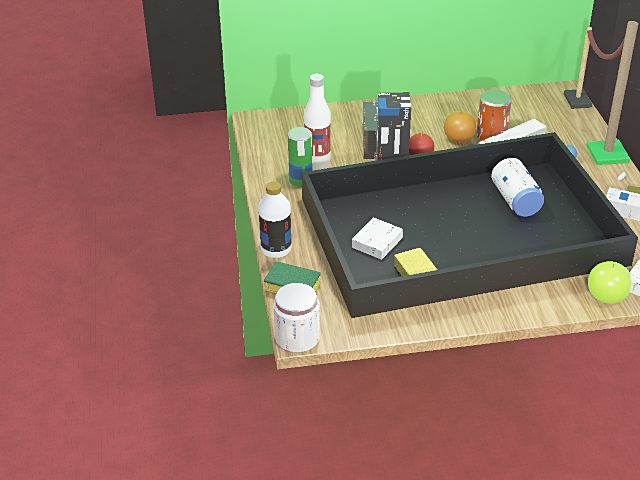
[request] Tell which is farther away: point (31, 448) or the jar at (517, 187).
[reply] It's point (31, 448).
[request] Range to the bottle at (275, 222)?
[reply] Maybe 217 cm.
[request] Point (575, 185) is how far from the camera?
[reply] Roughly 237 cm from the viewpoint.
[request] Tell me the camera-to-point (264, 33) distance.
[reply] I'd estimate 255 cm.
